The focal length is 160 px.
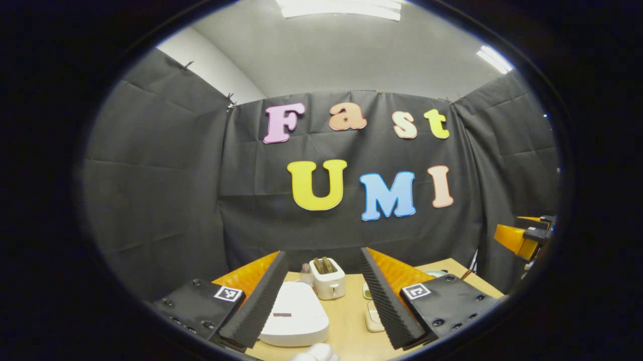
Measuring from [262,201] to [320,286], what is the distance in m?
0.690

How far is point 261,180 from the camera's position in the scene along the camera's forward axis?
3.371 feet

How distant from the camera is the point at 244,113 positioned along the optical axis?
3.702 feet

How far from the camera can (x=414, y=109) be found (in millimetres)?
991

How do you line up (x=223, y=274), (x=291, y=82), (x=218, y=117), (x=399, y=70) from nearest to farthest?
(x=223, y=274), (x=218, y=117), (x=399, y=70), (x=291, y=82)

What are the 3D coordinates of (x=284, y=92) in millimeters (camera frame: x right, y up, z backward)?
(-724, 1974, -2597)

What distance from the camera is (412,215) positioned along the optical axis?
2.963 feet

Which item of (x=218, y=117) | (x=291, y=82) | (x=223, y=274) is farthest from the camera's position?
(x=291, y=82)

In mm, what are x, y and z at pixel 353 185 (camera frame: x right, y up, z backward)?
(198, -23, -977)

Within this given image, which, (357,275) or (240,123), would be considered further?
(240,123)

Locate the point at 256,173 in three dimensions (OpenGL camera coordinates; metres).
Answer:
(-0.447, 0.069, -1.038)

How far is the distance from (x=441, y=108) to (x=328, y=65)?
1813 millimetres

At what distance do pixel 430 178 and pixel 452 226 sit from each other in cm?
46.3

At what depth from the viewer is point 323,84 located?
232.6 cm

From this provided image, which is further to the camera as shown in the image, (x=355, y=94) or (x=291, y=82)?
(x=291, y=82)

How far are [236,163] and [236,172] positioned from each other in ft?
0.243

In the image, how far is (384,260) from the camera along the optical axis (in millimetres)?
124

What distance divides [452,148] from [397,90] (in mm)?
1960

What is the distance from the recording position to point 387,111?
1.008 m

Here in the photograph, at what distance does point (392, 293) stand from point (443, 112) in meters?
1.549

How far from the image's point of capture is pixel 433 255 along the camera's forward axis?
84.2 centimetres

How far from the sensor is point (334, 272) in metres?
0.663

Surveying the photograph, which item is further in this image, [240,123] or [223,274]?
[240,123]
